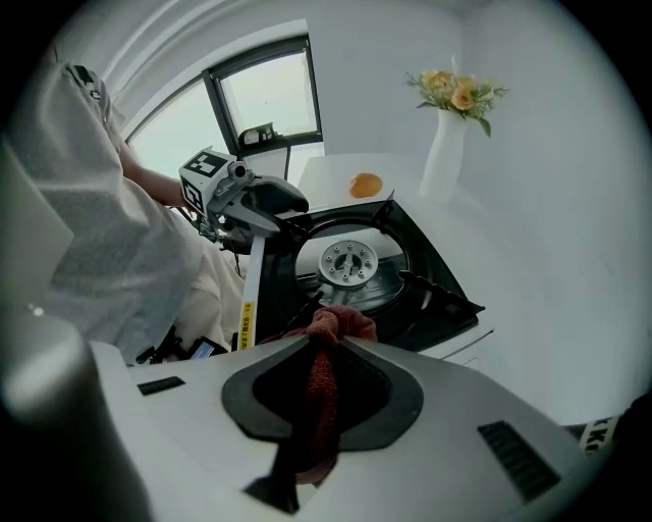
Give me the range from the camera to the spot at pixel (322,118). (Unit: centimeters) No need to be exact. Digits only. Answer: 90
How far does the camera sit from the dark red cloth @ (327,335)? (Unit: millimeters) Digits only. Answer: 96
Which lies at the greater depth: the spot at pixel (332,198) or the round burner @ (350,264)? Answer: spot at pixel (332,198)
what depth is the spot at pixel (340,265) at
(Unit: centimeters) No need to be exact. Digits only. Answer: 18
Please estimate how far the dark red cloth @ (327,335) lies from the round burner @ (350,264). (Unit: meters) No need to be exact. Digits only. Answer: 0.10
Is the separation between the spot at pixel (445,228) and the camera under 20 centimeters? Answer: No
